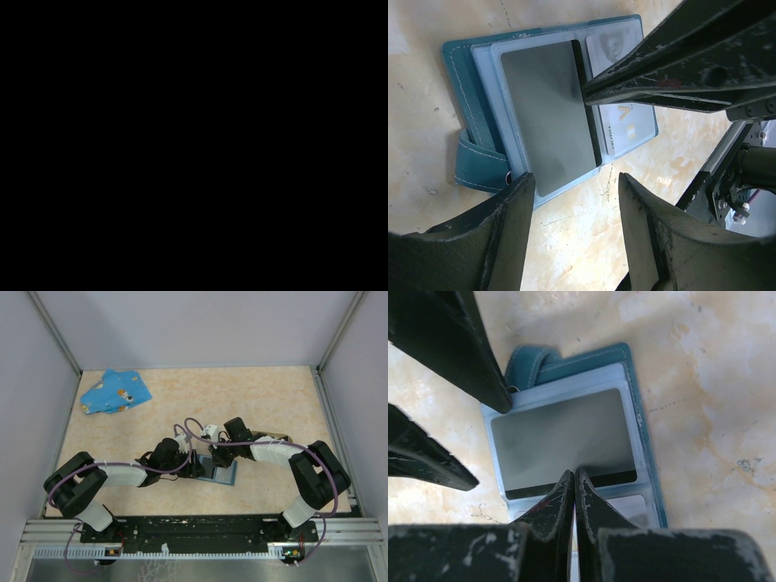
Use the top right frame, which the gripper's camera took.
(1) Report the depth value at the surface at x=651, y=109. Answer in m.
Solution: around 0.219 metres
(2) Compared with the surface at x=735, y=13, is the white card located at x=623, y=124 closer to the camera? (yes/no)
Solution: no
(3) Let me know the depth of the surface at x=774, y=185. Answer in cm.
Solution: around 35.1 centimetres
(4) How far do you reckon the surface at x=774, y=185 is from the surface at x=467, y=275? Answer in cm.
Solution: around 40.7 centimetres
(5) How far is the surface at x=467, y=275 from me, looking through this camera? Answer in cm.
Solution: around 6.1 centimetres
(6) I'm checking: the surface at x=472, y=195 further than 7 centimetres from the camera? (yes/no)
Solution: yes
